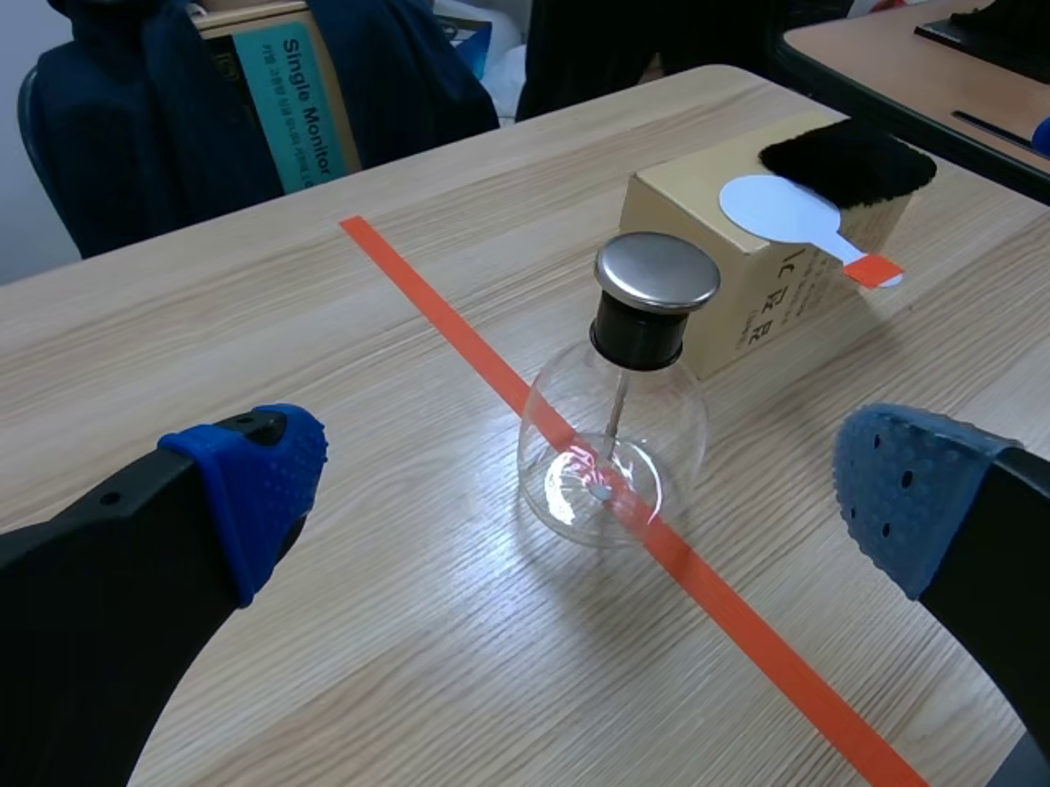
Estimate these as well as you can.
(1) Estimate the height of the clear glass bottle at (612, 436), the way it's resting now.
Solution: around 15.2 cm
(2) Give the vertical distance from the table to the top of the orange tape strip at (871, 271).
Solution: around 10.5 cm
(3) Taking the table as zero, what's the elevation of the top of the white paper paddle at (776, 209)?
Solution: around 10.4 cm
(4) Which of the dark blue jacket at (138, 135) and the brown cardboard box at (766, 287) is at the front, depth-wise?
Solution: the brown cardboard box
